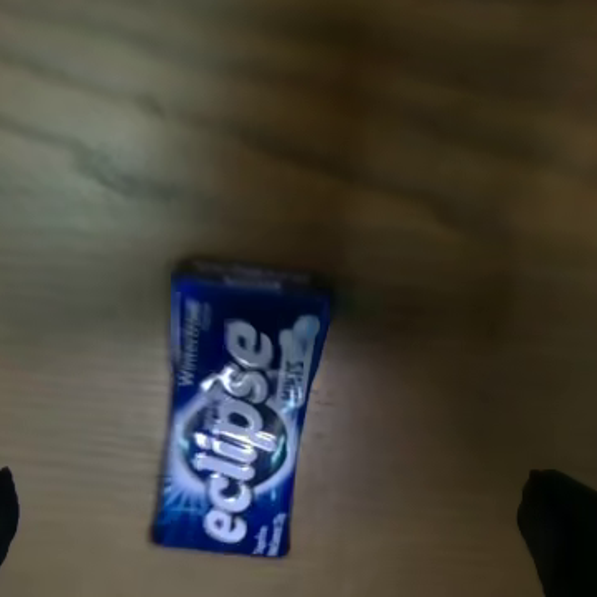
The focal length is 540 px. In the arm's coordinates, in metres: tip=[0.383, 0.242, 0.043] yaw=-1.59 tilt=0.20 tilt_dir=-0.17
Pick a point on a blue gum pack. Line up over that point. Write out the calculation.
Blue gum pack: at (241, 407)
Spot straight below the gripper: (273, 397)
Error right in the image: about -0.008 m
Error up in the image: about -0.003 m
Image right, in the arm's axes = (cos(yaw), sin(yaw)) = (cos(-1.59), sin(-1.59)) = (-0.019, -1.000)
Image up, in the arm's axes = (-sin(yaw), cos(yaw)) = (1.000, -0.019)
Move = error right * image right + error up * image up = -0.008 * (-0.019, -1.000) + (-0.003) * (1.000, -0.019) = (-0.003, 0.008) m
New position = tip + move = (0.383, 0.242) + (-0.003, 0.008) = (0.380, 0.250) m
Distance to move = sqrt((-0.003)^2 + 0.008^2) = 0.009 m
Lined up already (within 0.02 m)? 0.009 < 0.02, so yes
